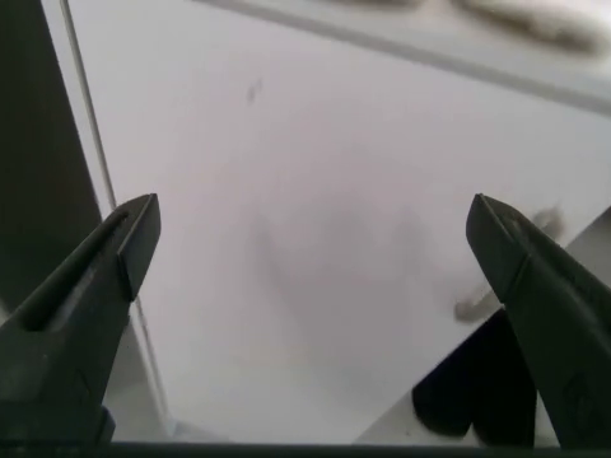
Pixel (92, 92) sits 254 mm from the camera.
Pixel (141, 183) sits deeper in the scene than pixel (168, 115), by 51 mm.
Pixel (302, 149) lies at roughly 242 mm from the camera.
